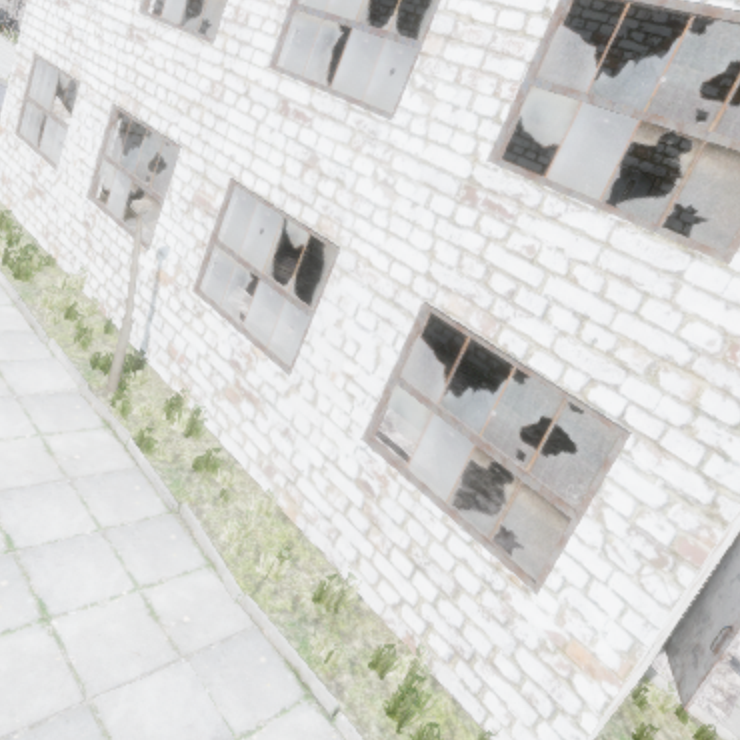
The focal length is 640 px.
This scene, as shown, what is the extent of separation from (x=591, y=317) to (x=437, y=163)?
2749 millimetres

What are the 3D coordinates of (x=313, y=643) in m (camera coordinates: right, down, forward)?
(-0.66, 3.12, 7.85)

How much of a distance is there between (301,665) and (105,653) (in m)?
2.03

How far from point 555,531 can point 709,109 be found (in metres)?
10.1

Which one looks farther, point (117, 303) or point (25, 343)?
point (117, 303)

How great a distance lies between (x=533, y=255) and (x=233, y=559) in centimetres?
536

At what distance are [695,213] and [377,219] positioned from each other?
9.57 metres

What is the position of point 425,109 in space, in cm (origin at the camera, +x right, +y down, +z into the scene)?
(70, -336, 786)

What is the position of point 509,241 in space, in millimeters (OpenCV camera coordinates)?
(1597, -1509, 7224)

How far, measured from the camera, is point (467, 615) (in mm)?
7848

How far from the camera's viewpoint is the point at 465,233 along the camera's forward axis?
759 centimetres

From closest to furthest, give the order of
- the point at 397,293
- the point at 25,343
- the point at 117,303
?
the point at 397,293, the point at 25,343, the point at 117,303

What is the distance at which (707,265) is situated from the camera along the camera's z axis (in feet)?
19.5

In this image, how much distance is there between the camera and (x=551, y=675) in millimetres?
7208

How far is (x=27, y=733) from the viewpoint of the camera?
5814 mm

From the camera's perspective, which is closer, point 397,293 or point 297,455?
point 397,293

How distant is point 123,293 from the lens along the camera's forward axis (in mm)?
12629

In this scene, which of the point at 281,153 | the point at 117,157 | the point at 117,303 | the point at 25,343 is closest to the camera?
the point at 281,153

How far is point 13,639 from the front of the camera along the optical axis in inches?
255

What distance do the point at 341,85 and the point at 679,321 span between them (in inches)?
672

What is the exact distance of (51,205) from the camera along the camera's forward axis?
1461cm

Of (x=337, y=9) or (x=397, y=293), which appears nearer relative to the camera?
(x=397, y=293)

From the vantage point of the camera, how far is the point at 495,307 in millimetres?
7386
